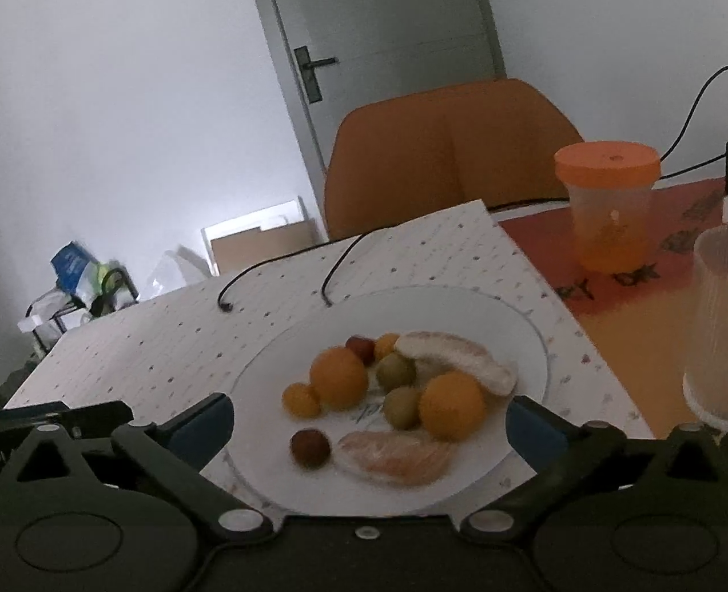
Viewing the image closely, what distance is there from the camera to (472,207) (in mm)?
532

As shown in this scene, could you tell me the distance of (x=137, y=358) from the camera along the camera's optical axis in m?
0.438

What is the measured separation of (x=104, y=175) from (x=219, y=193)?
576 mm

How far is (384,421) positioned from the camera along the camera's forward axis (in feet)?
0.862

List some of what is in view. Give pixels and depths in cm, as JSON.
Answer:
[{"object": "plate", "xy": [527, 341], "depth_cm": 24.9}, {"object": "dark red fruit", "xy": [359, 348], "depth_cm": 30.2}, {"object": "peeled segment", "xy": [396, 459], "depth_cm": 21.4}, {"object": "orange-lidded tub", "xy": [607, 207], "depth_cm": 31.1}]

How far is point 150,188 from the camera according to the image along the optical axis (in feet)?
5.424

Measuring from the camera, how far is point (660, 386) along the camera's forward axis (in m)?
0.223

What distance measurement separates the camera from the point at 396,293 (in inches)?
13.28

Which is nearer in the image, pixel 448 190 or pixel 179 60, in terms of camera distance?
pixel 448 190

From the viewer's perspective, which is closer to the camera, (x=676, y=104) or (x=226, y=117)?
(x=676, y=104)

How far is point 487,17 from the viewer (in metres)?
1.350

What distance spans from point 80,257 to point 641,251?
2.074 meters

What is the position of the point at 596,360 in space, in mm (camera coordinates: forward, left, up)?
(252, -154, -42)

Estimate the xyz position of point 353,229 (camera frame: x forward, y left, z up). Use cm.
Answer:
(67.9, 1.7, 10.7)

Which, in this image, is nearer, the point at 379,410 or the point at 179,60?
the point at 379,410

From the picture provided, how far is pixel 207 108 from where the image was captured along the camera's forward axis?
152.0cm

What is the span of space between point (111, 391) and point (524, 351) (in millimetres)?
398

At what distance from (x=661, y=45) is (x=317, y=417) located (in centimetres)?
90.5
